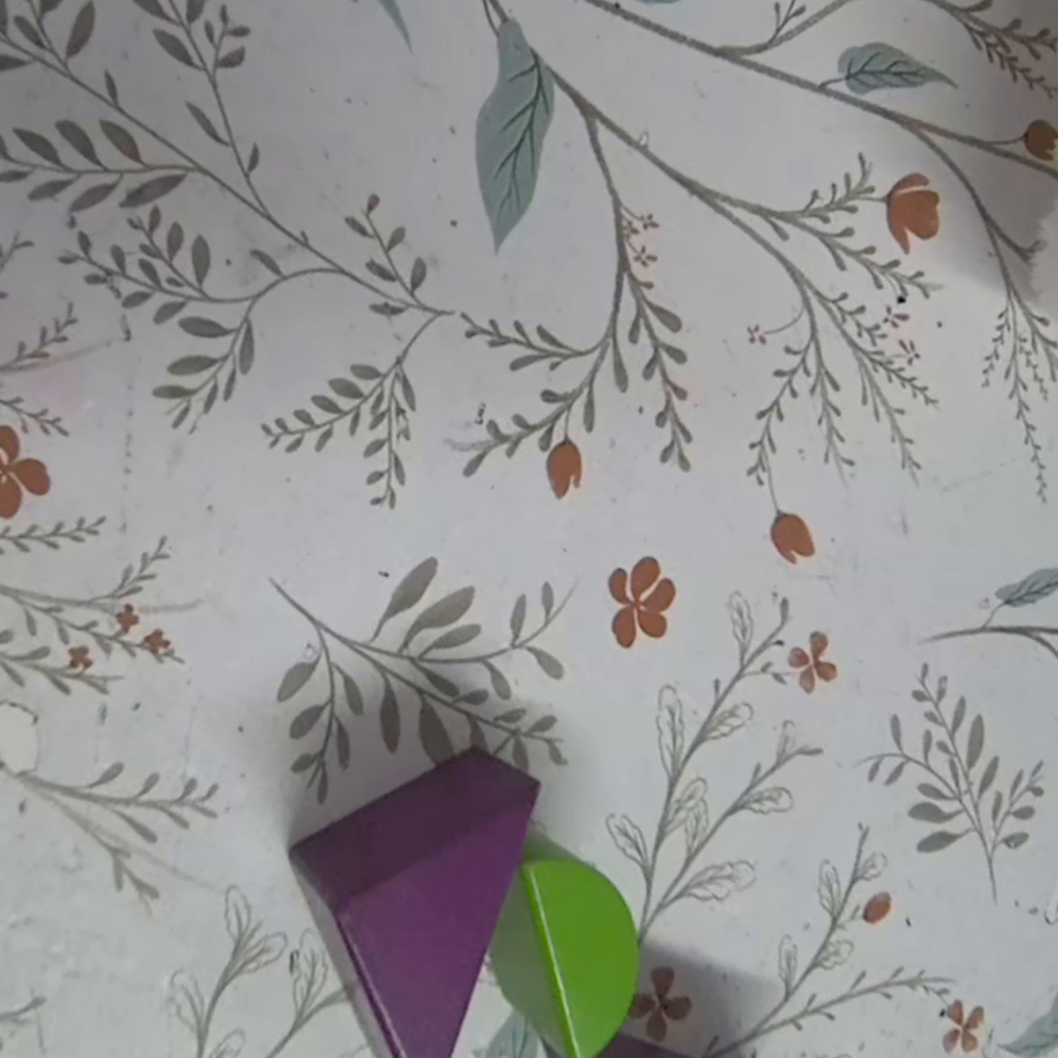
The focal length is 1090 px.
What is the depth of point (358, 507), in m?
0.201
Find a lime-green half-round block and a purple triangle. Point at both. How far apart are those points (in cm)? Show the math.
Lime-green half-round block: at (561, 946), depth: about 19.1 cm
Purple triangle: at (408, 871), depth: about 18.4 cm
Difference across the image: about 3.1 cm
Depth difference = 19.1 - 18.4 = 0.7 cm
Total distance = sqrt(difference across the image^2 + depth difference^2) = sqrt(3.1^2 + 0.7^2) = 3.2 cm
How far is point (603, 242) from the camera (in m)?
0.219
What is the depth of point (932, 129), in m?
0.241
